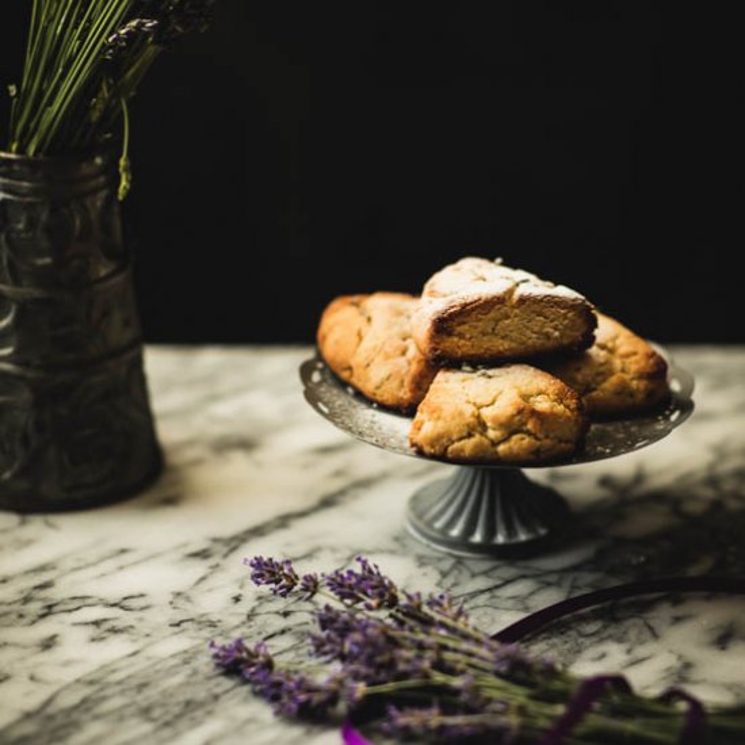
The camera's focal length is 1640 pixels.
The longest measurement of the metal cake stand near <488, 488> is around 197 mm.
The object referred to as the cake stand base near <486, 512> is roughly 86 mm long.
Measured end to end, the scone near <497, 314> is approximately 89 mm.
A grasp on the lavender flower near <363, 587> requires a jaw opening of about 19 mm.
